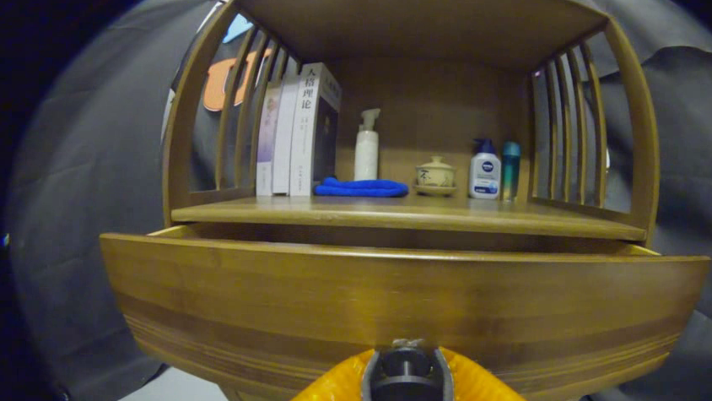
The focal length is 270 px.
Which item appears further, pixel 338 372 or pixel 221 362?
pixel 221 362

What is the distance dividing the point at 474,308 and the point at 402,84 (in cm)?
55.8

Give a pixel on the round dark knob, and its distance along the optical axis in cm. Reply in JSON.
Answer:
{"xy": [405, 386], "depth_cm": 8.6}

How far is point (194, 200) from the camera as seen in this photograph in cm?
30.7

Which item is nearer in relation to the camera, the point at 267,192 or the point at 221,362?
the point at 221,362

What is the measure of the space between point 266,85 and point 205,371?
48.7 centimetres

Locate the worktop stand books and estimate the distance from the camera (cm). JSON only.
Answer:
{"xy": [297, 134], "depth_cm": 42.9}

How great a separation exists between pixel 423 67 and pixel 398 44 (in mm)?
91

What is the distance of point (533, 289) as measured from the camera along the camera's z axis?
112 mm

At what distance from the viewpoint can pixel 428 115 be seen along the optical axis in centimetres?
53.7

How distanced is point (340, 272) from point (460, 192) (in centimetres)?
45.8

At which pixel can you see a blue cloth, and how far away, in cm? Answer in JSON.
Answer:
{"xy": [360, 187], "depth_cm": 42.5}

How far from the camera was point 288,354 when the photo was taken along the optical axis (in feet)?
0.453

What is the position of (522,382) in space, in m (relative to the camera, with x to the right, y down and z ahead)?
(0.104, 0.134, 0.112)

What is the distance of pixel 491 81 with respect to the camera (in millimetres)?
505

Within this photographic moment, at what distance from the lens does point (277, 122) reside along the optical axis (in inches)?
17.14

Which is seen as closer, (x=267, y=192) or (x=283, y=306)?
(x=283, y=306)

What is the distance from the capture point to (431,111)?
21.06 inches

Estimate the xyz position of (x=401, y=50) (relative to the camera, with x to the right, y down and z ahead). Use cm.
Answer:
(7.6, -38.7, 50.5)

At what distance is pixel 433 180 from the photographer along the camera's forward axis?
1.536ft
